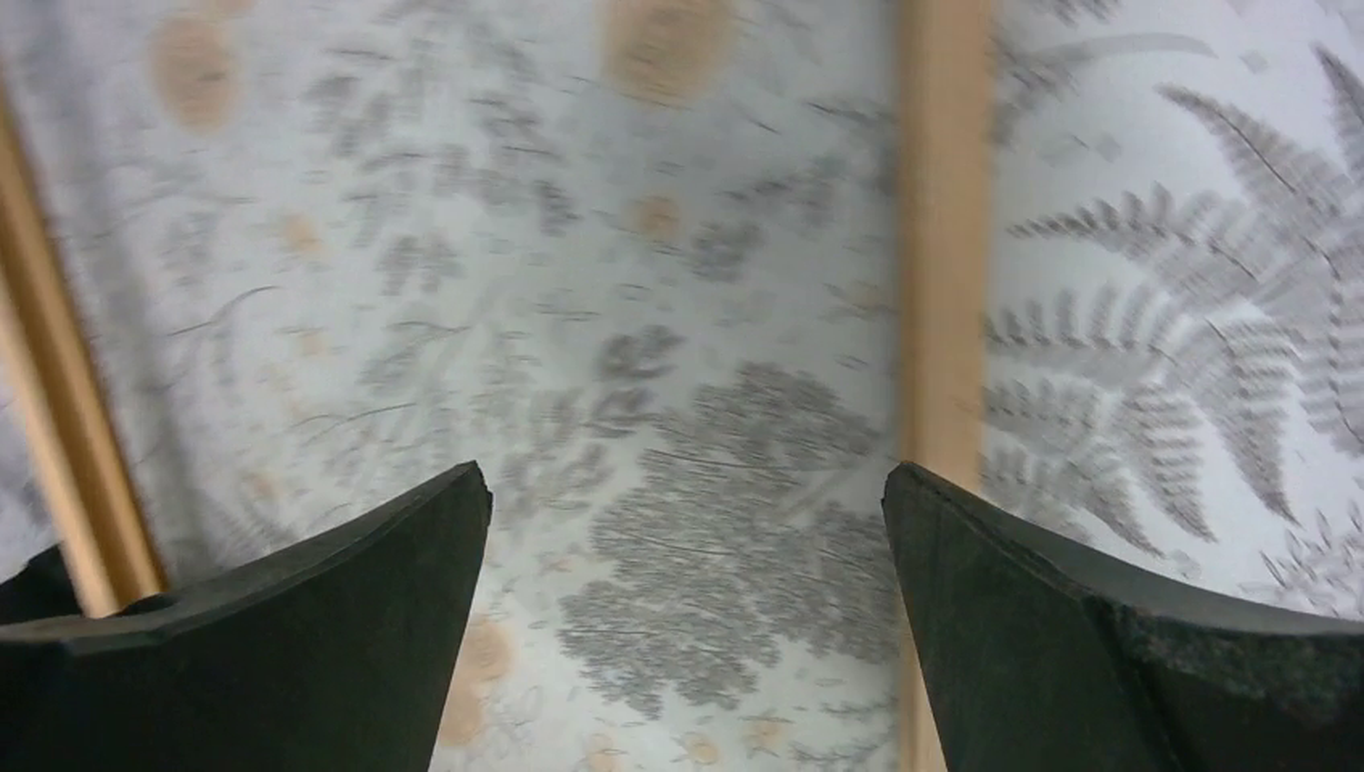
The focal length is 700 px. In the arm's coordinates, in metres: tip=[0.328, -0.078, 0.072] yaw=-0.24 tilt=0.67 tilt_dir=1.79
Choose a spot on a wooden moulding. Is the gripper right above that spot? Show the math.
Wooden moulding: pixel (930, 234)
Going straight down, the gripper lands at: (762, 394)
Error right in the image ≈ 0.045 m
Error up in the image ≈ 0.049 m
Image right, in the arm's axes = (cos(yaw), sin(yaw)) = (cos(-0.24), sin(-0.24)) = (0.971, -0.238)
Image up, in the arm's axes = (-sin(yaw), cos(yaw)) = (0.238, 0.971)
Move = error right × image right + error up × image up = 0.045 × (0.971, -0.238) + 0.049 × (0.238, 0.971) = (0.055, 0.037) m
New position = tip + move = (0.328, -0.078) + (0.055, 0.037) = (0.383, -0.041) m
Distance to move = √(0.055² + 0.037²) = 0.066 m
Lined up (within 0.02 m)? 0.066 ≥ 0.02, so no
